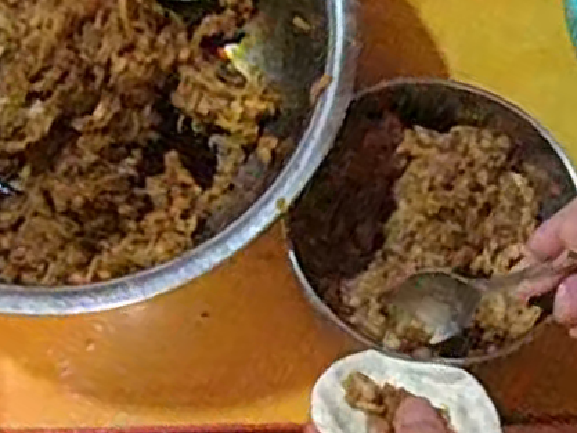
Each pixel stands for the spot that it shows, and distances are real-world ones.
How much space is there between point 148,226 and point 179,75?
0.290 ft

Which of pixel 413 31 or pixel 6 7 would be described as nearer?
pixel 6 7

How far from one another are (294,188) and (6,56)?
18.8 cm

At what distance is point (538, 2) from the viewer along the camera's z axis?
60.0cm

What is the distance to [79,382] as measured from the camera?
0.500 meters

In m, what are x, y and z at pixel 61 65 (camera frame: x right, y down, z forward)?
(-0.122, -0.081, 0.512)

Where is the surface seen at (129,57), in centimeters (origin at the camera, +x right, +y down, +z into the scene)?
(-8.7, -8.6, 51.8)

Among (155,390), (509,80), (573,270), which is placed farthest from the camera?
(509,80)

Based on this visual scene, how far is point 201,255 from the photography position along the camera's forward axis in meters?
0.431

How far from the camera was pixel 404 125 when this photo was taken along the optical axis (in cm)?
50.3

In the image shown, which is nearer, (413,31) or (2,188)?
(2,188)

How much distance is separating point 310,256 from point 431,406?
106mm

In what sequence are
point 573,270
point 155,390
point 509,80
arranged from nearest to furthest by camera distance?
1. point 573,270
2. point 155,390
3. point 509,80

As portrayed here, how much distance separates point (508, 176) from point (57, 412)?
0.872ft

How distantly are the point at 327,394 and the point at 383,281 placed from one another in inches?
3.14

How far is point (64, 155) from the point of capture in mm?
531

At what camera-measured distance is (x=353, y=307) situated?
1.535ft

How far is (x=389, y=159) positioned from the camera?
1.638ft

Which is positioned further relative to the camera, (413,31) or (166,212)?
(413,31)

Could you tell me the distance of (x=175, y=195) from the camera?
52.6cm

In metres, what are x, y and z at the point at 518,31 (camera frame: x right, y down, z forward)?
(0.141, -0.114, 0.595)

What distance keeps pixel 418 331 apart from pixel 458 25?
23.6 cm

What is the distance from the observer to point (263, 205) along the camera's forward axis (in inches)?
17.22
